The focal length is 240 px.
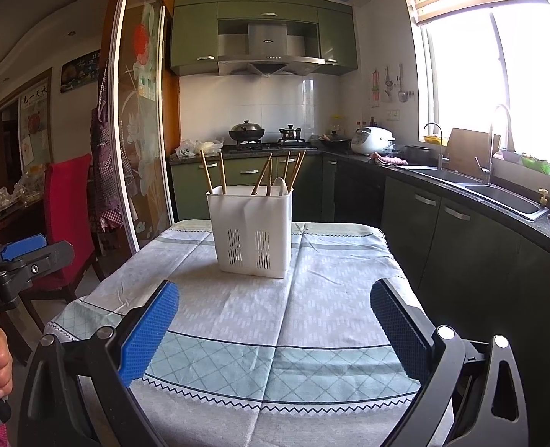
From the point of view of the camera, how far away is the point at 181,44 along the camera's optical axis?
1.481 m

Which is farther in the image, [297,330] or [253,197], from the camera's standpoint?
[253,197]

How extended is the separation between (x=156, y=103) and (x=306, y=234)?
5.095 ft

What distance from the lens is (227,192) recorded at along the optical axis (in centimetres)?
43.9

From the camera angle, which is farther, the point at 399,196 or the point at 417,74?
the point at 417,74

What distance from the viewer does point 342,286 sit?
0.395 meters

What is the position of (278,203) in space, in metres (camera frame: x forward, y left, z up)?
(0.365, -0.005, 0.031)

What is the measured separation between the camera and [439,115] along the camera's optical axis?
1288mm

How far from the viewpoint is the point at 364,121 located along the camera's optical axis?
6.568 ft

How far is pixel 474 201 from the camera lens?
23.43 inches

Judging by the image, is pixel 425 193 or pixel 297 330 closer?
pixel 297 330

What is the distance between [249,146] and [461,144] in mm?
1698

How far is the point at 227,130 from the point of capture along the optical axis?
221.3cm

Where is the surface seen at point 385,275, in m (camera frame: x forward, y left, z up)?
(0.415, -0.213, -0.101)

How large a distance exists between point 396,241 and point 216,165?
1412mm

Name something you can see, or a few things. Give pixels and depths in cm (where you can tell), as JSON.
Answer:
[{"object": "sink", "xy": [503, 195]}, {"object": "spoon", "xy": [279, 187], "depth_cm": 40.5}, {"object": "small pot", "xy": [291, 133], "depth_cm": 207.0}, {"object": "black wok", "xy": [247, 134], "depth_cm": 192.3}]

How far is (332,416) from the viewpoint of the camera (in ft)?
0.593

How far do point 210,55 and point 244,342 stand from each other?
211.2cm
